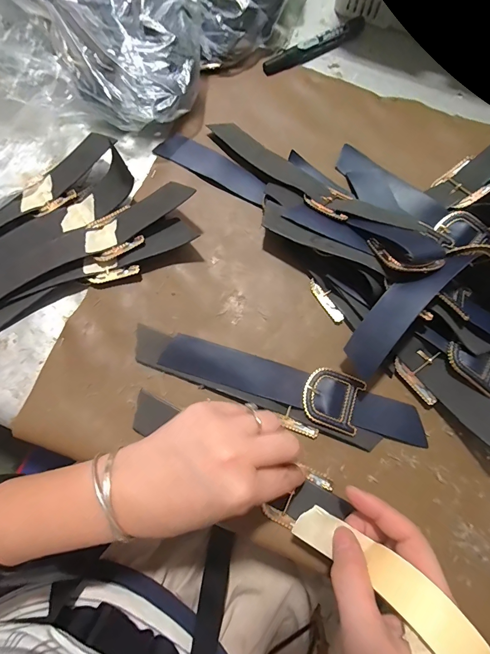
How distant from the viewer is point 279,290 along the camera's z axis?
1.031ft

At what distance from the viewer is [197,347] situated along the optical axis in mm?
287

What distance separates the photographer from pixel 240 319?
0.995 feet

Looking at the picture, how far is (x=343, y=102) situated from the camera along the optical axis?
14.23 inches

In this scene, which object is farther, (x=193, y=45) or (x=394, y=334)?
(x=193, y=45)

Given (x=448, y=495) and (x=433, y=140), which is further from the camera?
(x=433, y=140)

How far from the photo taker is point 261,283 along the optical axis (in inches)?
12.44

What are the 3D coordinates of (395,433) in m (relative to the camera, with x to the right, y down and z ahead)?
(0.126, 0.089, 0.279)

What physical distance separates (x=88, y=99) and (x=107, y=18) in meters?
0.067

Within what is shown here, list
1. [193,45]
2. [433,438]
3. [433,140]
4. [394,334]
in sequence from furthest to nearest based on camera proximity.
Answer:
[433,140] > [193,45] > [433,438] > [394,334]

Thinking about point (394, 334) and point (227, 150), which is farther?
point (227, 150)

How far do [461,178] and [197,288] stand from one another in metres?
0.279

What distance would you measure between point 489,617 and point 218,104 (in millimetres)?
511

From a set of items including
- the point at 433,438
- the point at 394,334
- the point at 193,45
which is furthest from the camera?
the point at 193,45

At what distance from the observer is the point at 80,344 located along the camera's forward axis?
29.3 cm

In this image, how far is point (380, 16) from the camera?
381 millimetres

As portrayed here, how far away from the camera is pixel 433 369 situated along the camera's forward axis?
10.98 inches

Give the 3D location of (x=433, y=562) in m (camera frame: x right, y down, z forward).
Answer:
(0.113, 0.141, 0.199)

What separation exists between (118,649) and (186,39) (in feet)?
1.758

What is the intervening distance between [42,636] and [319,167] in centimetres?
48.5

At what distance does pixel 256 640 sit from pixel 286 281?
0.376 meters

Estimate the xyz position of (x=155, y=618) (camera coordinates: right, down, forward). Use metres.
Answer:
(-0.085, 0.275, 0.313)

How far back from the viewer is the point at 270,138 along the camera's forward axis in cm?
34.4
